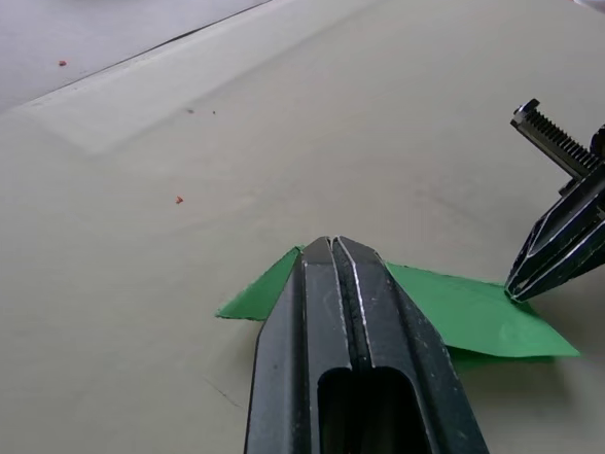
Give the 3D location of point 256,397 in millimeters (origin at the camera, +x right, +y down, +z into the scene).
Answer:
(-7, 24, 58)

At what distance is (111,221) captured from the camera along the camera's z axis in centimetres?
16.8

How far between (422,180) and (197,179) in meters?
0.123

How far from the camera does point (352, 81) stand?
10.90 inches

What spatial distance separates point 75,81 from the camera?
0.218 meters

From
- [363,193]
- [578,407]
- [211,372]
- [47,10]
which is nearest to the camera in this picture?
[211,372]

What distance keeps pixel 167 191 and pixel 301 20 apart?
21.0 cm

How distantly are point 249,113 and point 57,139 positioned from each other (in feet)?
0.323

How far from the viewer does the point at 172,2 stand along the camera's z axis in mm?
295

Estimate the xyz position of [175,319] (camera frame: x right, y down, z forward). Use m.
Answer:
(-0.047, 0.034, 0.149)

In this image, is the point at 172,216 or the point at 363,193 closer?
the point at 172,216

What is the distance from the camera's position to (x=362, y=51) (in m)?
0.307

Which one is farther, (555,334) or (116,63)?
(116,63)

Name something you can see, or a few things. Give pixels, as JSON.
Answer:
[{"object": "paper", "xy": [464, 313]}]

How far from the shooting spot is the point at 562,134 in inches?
8.26

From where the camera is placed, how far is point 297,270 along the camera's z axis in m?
0.077

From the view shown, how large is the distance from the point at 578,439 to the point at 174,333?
0.528 ft

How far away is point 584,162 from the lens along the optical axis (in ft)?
0.665
